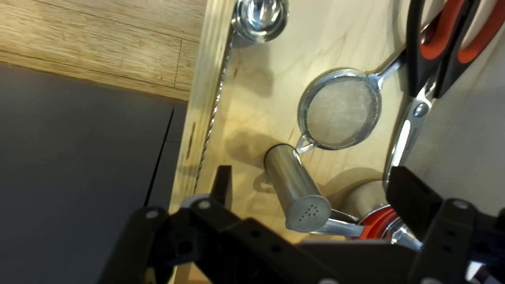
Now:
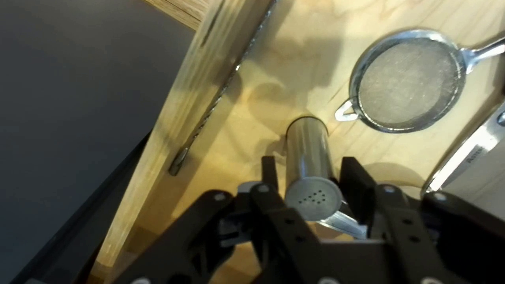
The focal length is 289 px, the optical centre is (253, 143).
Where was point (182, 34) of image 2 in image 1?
[132, 99]
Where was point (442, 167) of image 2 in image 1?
[391, 160]
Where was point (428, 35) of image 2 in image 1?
[342, 73]
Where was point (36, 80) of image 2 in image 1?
[25, 204]
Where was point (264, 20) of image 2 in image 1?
[217, 101]
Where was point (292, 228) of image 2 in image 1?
on the gripper
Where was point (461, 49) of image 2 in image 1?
[369, 75]
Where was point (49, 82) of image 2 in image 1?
[37, 201]
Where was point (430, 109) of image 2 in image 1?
[364, 124]
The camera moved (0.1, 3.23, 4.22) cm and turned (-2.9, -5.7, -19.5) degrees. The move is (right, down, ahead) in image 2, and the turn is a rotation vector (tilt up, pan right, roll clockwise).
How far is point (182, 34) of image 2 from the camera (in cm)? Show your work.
Same point in image 1: (132, 99)
Lens distortion: small
Without the rotation = (132, 99) rotated by (2.9, 5.7, 19.5) degrees = (186, 53)
Disparity in y = 53 - 34 = 19 px
Pixels from centre = 53 - 143 = -90 px
Depth = (focal length * move down - pixels from centre * move ahead) / disparity = (289 * 3.23 - (-90) * 4.22) / 19 = (933.47 - (-379.8)) / 19 = 1313.27 / 19 = 69.1 cm
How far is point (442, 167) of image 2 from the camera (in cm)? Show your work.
Same point in image 1: (391, 160)
Lens distortion: small
Without the rotation = (391, 160) rotated by (2.9, 5.7, 19.5) degrees = (415, 198)
Disparity in y = 198 - 167 = 31 px
Pixels from centre = 198 - 143 = 55 px
Depth = (focal length * move down - pixels from centre * move ahead) / disparity = (289 * 3.23 - 55 * 4.22) / 31 = (933.47 - 232.1) / 31 = 701.37 / 31 = 22.6 cm
